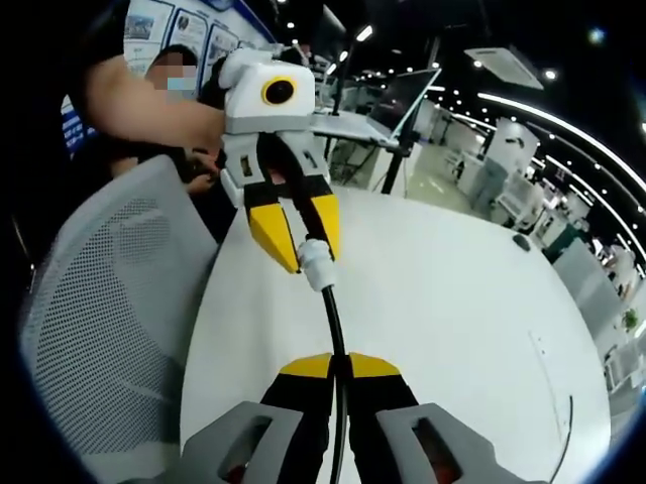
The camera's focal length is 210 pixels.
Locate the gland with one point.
(318, 263)
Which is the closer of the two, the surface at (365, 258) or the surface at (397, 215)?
The surface at (365, 258)
